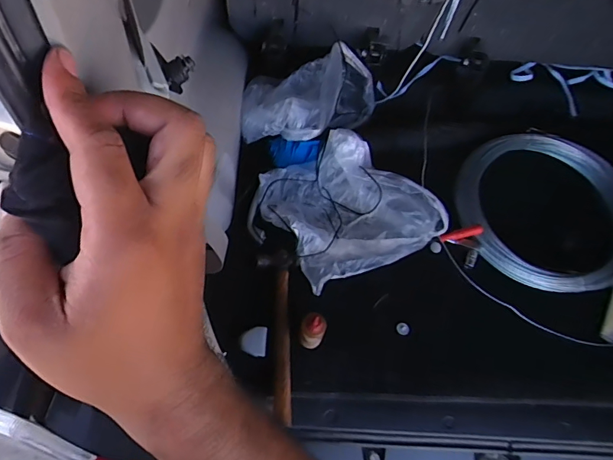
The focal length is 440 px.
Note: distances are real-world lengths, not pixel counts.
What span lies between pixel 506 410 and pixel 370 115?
29.71 inches

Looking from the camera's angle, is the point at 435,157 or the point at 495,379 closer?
the point at 495,379

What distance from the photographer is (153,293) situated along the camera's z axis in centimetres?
17.5

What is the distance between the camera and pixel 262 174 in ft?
3.12

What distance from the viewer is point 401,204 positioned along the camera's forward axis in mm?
948

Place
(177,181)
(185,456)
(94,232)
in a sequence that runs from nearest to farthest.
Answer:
(94,232), (177,181), (185,456)

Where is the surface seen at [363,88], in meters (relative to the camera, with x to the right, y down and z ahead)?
(0.143, -0.358, 1.127)

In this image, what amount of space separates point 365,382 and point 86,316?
0.80 meters

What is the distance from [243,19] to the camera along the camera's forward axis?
3.514 feet

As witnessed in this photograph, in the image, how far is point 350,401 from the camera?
33.02 inches

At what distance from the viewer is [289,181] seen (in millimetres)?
978

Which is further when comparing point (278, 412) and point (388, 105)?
point (388, 105)

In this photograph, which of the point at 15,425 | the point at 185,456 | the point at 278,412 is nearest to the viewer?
the point at 185,456

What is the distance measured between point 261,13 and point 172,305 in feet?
3.45

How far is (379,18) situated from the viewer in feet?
3.60

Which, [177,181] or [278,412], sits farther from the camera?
[278,412]

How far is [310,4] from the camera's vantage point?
1030 millimetres

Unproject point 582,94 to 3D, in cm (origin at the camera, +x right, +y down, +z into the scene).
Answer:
(81.7, -40.3, 136.1)

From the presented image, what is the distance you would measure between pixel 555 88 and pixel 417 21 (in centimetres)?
47.5

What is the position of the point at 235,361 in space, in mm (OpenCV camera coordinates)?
(-140, 257, 857)

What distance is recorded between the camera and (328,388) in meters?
0.90

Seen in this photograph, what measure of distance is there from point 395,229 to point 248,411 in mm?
716

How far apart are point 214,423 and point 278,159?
859mm
